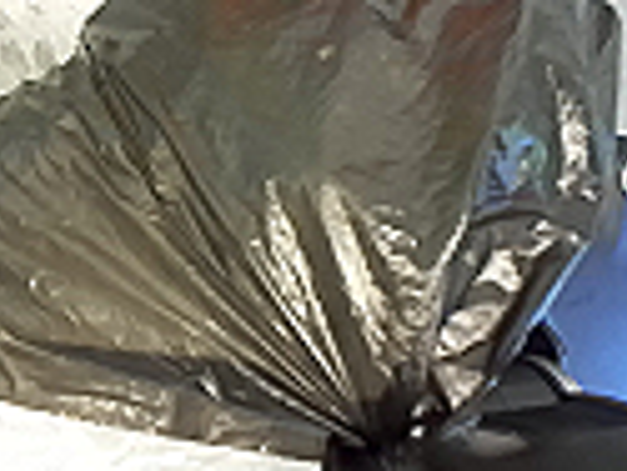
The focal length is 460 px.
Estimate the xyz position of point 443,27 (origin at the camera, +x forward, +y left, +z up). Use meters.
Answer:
(0.145, -0.041, 0.065)

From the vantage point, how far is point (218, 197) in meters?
0.138

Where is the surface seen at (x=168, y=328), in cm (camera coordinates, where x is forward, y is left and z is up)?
(14.0, 4.6, -2.9)

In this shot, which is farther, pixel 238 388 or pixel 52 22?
pixel 52 22

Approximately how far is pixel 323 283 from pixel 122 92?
9.7 cm

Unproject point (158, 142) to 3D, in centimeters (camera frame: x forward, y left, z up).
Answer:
(14.8, 5.2, 3.1)

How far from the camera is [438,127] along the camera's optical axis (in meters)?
0.139

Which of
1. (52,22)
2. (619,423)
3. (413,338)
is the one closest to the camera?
(413,338)

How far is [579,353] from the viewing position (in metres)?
0.533

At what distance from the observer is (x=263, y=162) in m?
0.137

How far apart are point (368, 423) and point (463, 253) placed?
0.057 metres

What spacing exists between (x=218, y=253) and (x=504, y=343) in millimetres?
92

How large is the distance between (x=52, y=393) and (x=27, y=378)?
10 mm

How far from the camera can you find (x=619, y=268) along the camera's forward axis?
56.0cm

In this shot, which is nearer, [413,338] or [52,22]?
[413,338]

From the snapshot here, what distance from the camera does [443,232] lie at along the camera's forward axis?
0.428 feet

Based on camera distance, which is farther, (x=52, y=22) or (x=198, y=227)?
(x=52, y=22)

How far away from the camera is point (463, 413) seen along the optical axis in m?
0.140

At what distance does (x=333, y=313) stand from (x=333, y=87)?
0.228 feet

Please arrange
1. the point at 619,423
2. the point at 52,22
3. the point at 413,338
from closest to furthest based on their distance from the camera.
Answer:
the point at 413,338 < the point at 619,423 < the point at 52,22

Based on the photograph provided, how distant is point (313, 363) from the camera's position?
0.435 ft

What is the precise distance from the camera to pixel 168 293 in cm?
14.1

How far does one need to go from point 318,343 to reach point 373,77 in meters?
0.083
